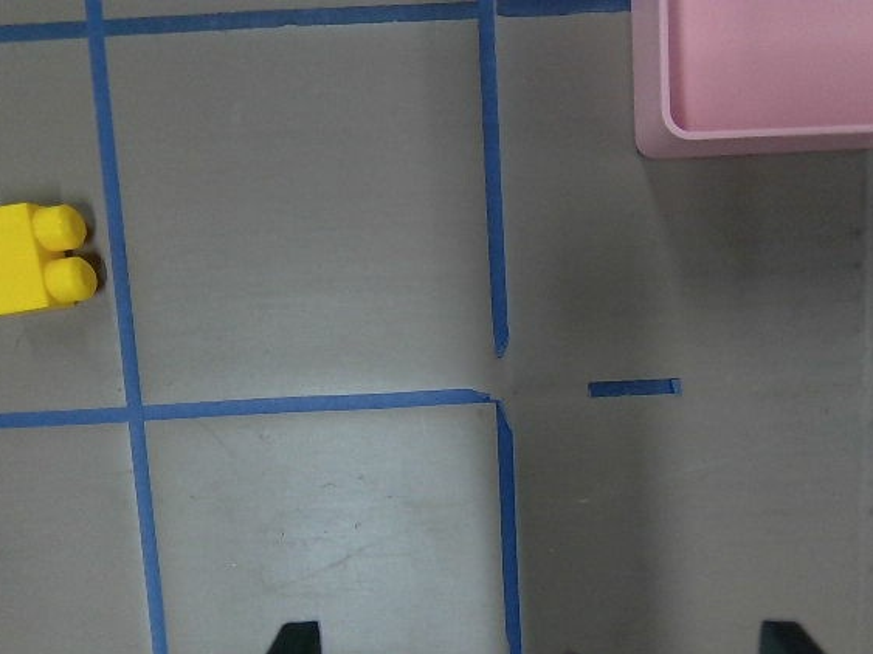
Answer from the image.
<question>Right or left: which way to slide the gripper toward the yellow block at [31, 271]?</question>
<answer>left</answer>
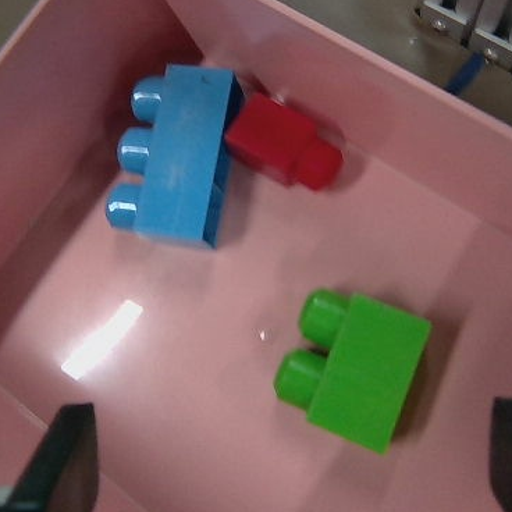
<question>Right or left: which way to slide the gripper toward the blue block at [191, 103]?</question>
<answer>left</answer>
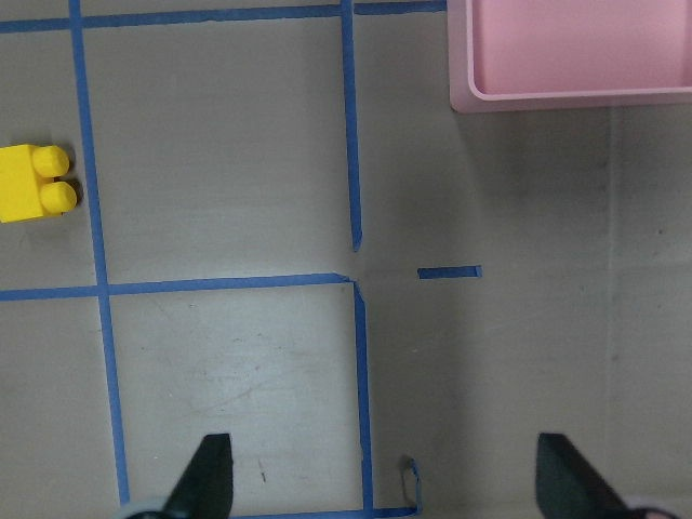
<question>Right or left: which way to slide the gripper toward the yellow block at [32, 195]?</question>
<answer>left</answer>
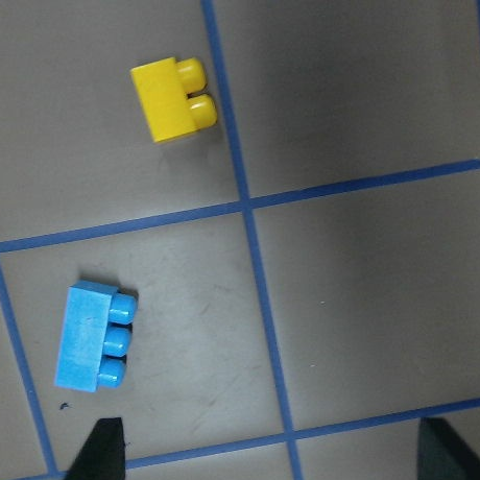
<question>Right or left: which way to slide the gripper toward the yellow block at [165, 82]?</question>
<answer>left</answer>
